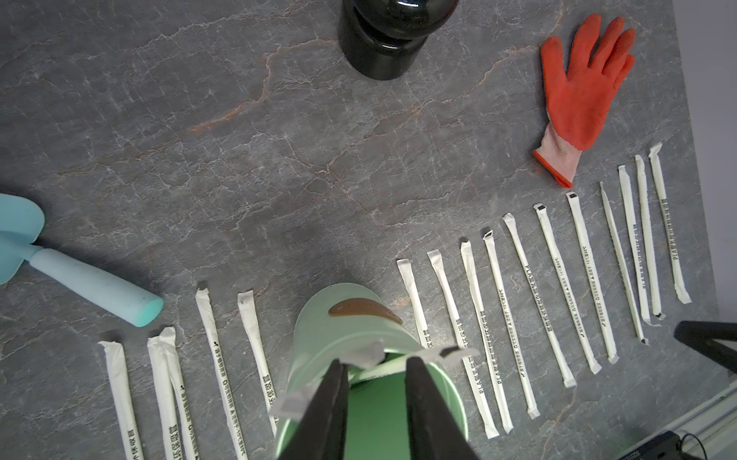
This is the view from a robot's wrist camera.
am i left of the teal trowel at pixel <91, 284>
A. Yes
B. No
B. No

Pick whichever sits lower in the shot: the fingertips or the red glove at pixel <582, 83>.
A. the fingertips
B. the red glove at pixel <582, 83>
A. the fingertips

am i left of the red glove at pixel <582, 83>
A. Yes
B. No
A. Yes

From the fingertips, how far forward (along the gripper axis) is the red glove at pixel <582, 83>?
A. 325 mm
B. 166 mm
A. 325 mm

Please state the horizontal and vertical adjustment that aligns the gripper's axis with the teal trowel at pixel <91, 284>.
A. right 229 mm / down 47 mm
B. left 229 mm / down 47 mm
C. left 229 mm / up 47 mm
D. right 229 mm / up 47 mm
B. left 229 mm / down 47 mm

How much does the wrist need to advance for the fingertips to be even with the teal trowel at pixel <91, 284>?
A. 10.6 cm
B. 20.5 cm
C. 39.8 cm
A. 10.6 cm

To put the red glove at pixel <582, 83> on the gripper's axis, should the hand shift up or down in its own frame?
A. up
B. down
A. up

